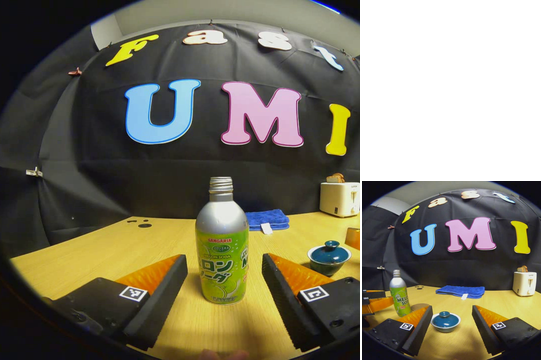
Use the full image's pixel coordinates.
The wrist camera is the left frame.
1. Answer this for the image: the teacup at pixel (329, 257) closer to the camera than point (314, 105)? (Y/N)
Y
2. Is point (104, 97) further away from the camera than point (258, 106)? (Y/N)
Y
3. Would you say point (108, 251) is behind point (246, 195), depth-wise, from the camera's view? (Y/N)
N
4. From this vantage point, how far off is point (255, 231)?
464 mm
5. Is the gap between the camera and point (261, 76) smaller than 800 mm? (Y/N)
Y
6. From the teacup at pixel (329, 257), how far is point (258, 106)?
599 mm
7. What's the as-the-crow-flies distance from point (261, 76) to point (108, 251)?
889 mm
